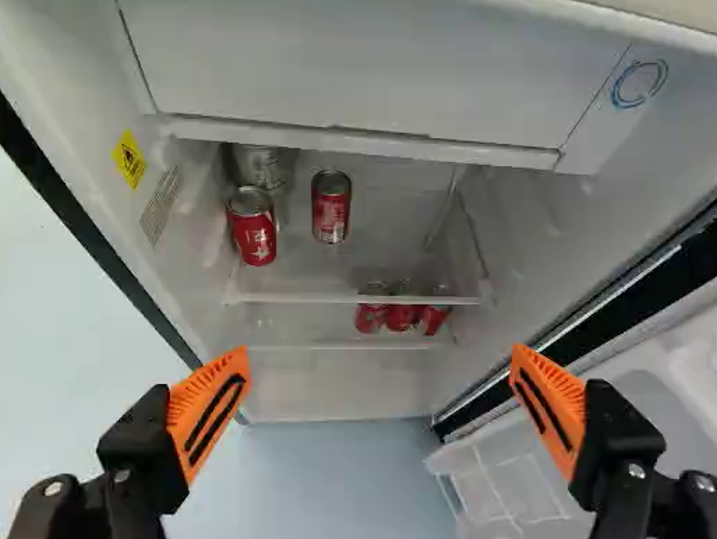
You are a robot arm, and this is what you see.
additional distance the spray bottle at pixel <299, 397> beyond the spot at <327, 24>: no spray bottle in this image
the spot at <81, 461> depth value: 65.5 cm
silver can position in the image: <261, 166>
